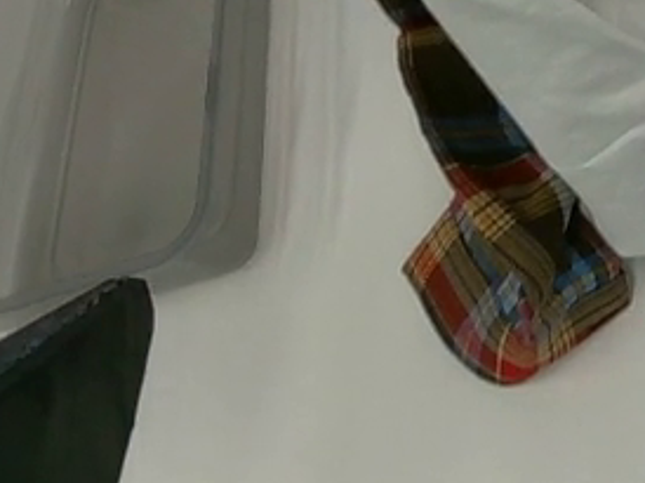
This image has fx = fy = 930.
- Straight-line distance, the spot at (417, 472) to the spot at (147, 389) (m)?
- 0.222 meters
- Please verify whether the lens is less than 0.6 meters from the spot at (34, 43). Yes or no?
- no
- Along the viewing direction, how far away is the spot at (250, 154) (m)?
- 0.633 meters
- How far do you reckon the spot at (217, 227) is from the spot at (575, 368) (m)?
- 0.233 meters
